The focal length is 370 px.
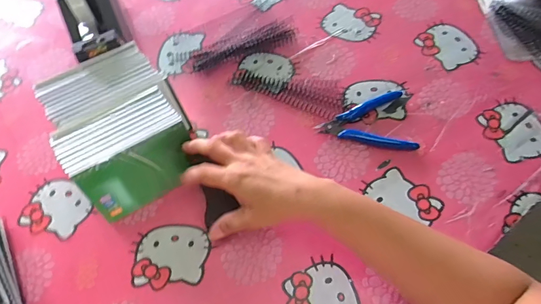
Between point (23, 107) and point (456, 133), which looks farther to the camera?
point (23, 107)

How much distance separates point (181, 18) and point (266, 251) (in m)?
0.399

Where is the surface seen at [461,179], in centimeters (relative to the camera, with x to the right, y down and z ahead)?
(22.5, 3.3, 44.0)

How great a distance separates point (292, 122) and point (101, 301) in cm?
30.3

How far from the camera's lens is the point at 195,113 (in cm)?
51.2

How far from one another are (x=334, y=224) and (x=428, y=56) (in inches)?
12.38

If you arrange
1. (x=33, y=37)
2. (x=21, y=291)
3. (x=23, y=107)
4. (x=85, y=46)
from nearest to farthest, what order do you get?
(x=21, y=291) < (x=85, y=46) < (x=23, y=107) < (x=33, y=37)

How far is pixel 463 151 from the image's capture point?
454mm

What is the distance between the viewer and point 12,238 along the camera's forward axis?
437 millimetres

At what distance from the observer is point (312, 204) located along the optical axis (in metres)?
0.351

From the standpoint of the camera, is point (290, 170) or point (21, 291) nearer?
point (290, 170)

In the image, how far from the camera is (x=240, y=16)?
1.935 ft

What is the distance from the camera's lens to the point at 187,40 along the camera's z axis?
0.573 m

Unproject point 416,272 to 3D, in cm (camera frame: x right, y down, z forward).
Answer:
(12.9, 10.7, 33.1)

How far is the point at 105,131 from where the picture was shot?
42.0cm

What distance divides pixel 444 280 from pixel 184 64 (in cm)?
42.9

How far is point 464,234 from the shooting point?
414 mm

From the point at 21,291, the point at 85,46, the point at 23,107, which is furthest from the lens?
the point at 23,107

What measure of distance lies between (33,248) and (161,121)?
0.211 m

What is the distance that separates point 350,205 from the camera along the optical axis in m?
0.347

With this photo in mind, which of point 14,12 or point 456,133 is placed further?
point 14,12

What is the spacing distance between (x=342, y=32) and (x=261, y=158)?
0.914 ft

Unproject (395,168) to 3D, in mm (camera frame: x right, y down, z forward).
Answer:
(151, 20, 450)
